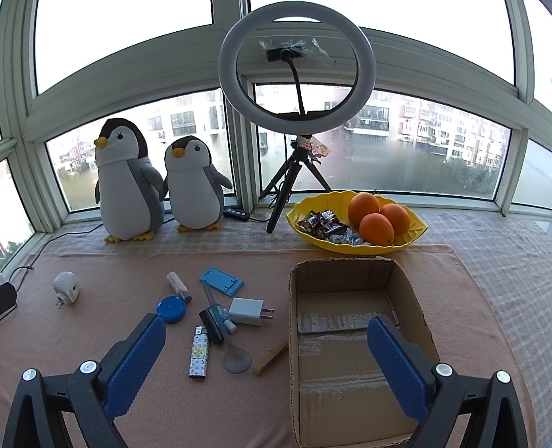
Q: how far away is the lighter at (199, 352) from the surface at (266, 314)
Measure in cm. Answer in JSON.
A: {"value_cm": 11.4}
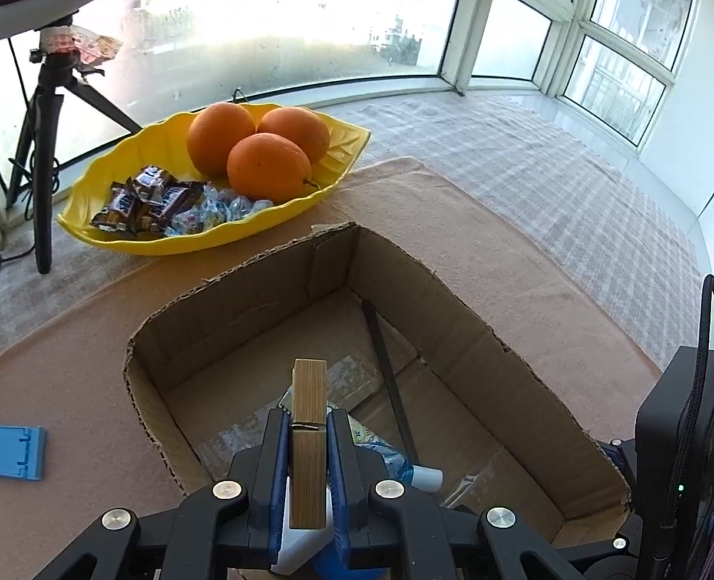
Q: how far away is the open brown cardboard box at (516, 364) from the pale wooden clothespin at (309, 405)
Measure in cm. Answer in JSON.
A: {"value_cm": 13.0}
